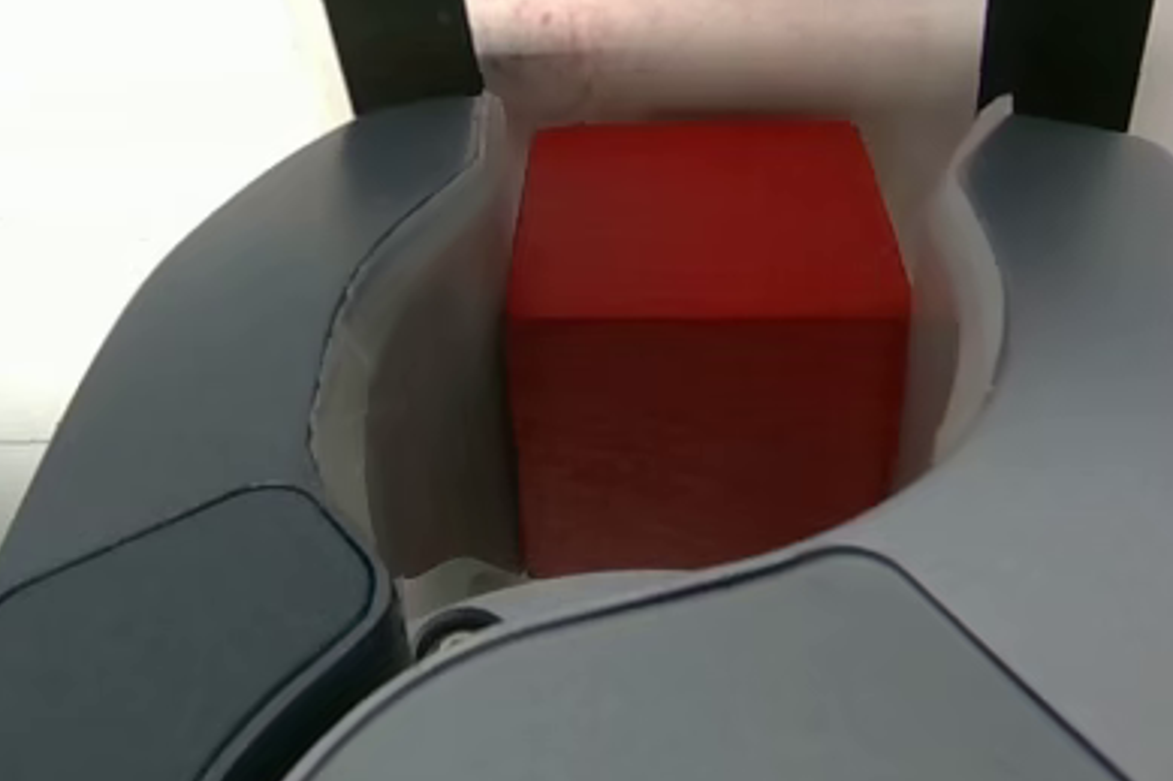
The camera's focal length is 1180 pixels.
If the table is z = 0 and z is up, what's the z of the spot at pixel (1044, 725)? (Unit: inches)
3.8 inches
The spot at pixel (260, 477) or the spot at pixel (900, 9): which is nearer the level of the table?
The spot at pixel (900, 9)
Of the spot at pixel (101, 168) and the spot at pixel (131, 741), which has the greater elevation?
The spot at pixel (131, 741)
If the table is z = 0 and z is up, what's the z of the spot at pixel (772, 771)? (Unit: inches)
4.0 inches
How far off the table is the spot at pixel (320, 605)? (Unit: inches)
3.6 inches
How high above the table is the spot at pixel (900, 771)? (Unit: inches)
3.9 inches
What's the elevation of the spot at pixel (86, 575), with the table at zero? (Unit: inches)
3.5 inches
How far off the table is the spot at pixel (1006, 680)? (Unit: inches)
3.7 inches
